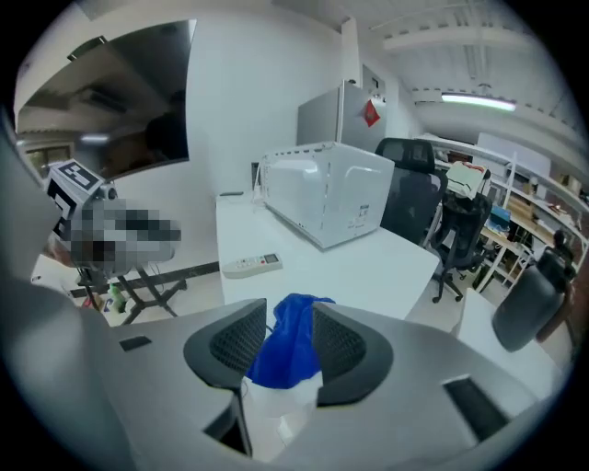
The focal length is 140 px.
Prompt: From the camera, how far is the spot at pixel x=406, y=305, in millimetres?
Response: 208 millimetres

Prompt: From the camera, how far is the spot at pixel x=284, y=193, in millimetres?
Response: 441 millimetres

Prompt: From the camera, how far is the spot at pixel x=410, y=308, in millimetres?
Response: 201 millimetres

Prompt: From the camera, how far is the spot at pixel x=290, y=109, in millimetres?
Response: 965 millimetres

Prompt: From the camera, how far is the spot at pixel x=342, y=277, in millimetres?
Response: 287 millimetres

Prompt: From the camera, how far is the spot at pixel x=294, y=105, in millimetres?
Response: 959 millimetres

